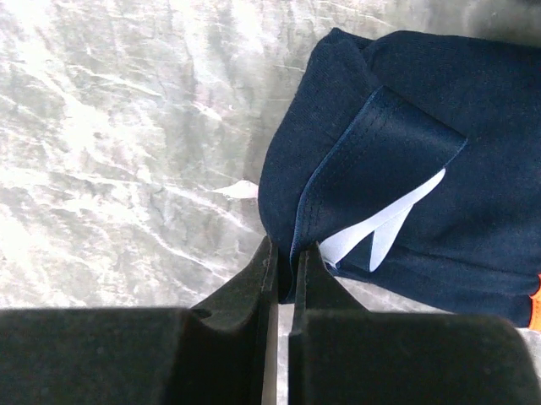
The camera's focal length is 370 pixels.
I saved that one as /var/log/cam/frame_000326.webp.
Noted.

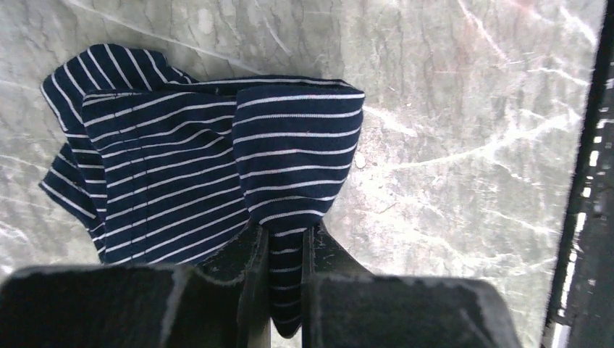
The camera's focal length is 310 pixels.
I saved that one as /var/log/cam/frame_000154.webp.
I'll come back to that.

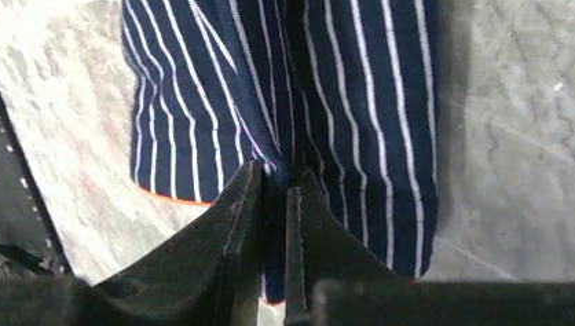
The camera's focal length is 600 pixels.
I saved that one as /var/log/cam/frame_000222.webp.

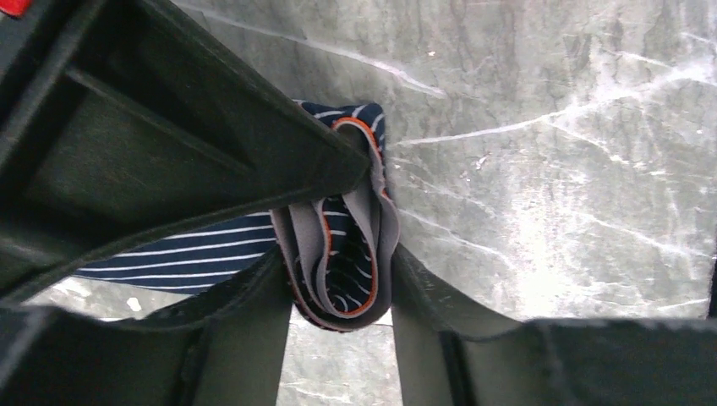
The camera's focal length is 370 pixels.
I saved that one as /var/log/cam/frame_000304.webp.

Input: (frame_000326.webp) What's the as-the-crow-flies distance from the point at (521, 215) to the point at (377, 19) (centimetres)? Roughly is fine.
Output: 9 cm
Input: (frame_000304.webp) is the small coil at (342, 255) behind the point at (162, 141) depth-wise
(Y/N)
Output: Y
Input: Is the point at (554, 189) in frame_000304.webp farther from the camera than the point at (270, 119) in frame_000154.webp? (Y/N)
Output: Y
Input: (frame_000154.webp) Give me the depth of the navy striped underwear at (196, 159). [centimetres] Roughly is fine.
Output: 14 cm
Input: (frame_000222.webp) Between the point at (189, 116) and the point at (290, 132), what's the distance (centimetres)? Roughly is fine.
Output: 4 cm
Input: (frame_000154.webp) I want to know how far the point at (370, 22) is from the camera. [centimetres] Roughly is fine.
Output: 15 cm
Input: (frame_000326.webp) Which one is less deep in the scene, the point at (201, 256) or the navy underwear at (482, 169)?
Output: the navy underwear at (482, 169)
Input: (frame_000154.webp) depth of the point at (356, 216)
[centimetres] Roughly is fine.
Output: 17 cm
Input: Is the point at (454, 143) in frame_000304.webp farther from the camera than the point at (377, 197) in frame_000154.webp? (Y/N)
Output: N
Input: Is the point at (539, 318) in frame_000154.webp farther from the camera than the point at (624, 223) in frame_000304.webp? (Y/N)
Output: Y
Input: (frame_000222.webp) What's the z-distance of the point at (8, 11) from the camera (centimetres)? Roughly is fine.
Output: 23 cm
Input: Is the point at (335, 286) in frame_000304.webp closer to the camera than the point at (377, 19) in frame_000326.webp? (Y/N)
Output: N
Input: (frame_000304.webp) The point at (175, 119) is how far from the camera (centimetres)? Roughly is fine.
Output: 9 cm
